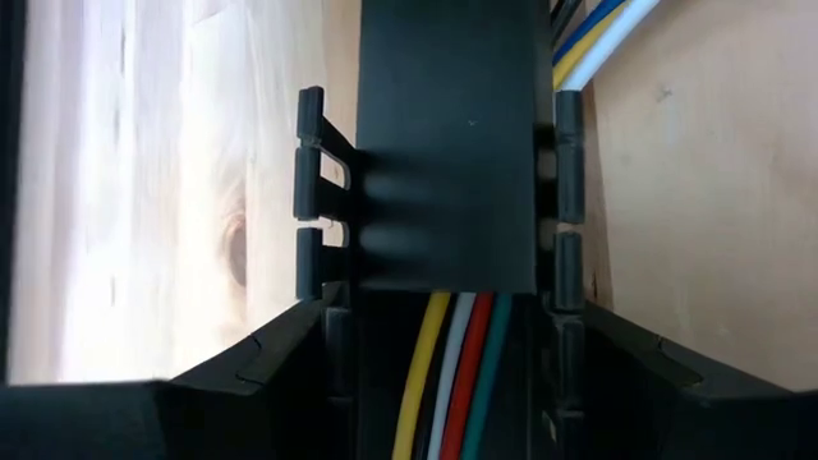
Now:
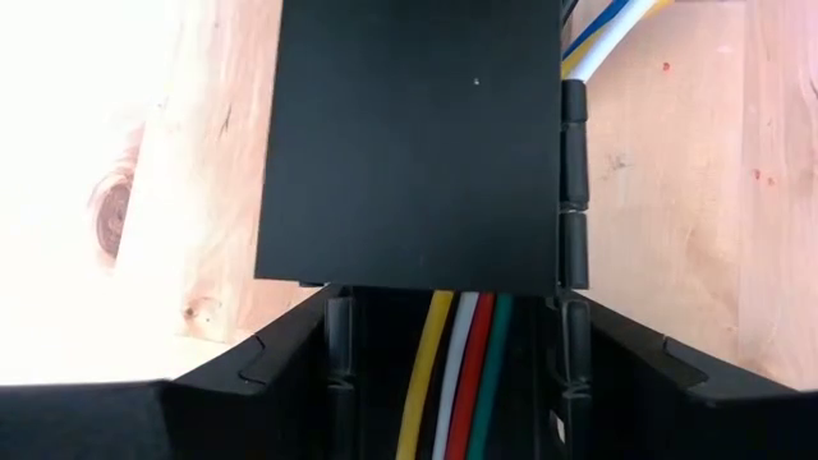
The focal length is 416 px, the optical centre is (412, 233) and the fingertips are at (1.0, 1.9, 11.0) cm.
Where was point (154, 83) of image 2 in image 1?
[245, 144]
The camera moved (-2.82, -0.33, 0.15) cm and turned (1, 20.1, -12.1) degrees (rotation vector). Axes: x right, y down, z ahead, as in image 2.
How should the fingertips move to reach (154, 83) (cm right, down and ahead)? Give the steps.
In image 1: (245, 144)
Lens distortion: small
With the camera's turn undone = (245, 144) rotated by (-1, -20.1, 12.1) degrees = (71, 73)
Parallax in x = 71 - 154 = -83 px
Pixels from centre = 71 - 412 = -341 px
Depth = (focal length * move right - pixels from centre * move ahead) / parallax = (416 * (-2.82) - (-341) * 0.15) / (-83) = (-1173.12 - (-51.15)) / (-83) = -1121.97 / (-83) = 13.5 cm
Right of the camera = (x - centre x) * depth / focal length = (154 - 412) * 13.5 / 416 = -8.4 cm
Down from the camera = (y - centre y) * depth / focal length = (83 - 233) * 13.5 / 416 = -4.9 cm
Offset = (right, down, depth) - fingertips = (-8.4, -4.9, 13.5) - (1.0, 1.9, 11.0) = (-9.4, -6.8, 2.5) cm
Between the fingers? no
